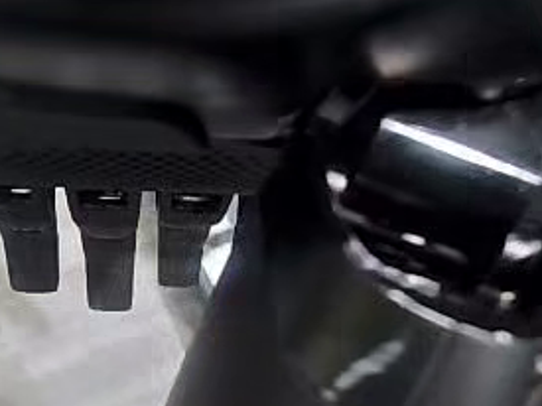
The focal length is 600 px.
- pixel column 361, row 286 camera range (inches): 2.5
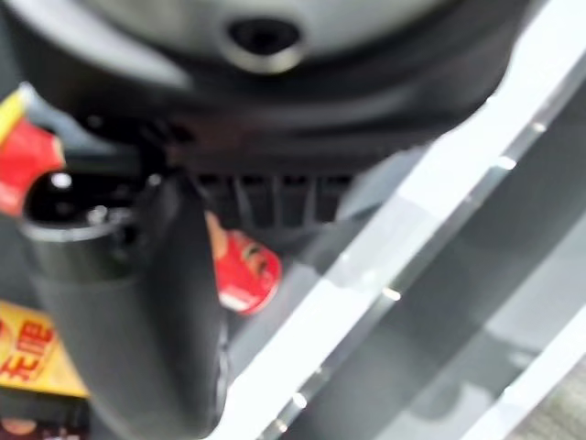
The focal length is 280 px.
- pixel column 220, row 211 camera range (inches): 3.5
